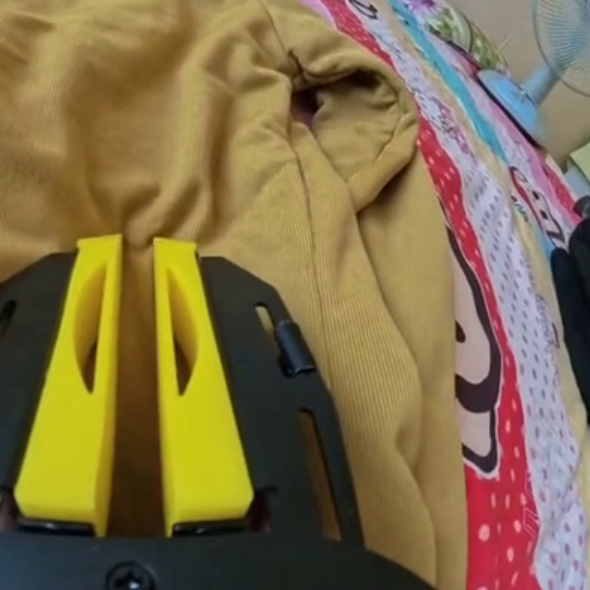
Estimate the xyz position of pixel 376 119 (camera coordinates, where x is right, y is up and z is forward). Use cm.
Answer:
(5.6, 10.6, 25.9)

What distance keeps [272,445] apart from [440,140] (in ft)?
1.452

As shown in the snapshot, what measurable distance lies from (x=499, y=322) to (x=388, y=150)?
0.163 meters

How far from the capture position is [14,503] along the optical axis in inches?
2.04

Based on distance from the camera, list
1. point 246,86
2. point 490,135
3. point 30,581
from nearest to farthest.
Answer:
point 30,581, point 246,86, point 490,135

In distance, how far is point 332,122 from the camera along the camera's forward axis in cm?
26.5

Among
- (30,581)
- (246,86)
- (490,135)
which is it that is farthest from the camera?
(490,135)

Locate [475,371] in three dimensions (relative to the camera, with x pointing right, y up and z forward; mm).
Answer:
(111, -45, 253)

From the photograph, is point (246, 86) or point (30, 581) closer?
point (30, 581)

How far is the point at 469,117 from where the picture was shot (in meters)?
0.673

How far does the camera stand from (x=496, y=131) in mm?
757

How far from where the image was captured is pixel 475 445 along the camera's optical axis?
0.723 ft

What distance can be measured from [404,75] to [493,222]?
227mm

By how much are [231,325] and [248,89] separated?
0.165 m

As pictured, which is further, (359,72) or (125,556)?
(359,72)

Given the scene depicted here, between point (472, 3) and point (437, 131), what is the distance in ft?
3.932

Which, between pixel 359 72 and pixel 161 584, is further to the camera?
pixel 359 72

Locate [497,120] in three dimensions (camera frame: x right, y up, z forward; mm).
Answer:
(454, 340, 838)

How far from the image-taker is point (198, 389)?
78 mm

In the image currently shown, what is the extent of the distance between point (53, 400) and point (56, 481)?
16 millimetres

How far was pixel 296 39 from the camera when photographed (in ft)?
0.826

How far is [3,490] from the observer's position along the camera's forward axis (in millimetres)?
52

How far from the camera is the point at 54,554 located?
0.141 ft
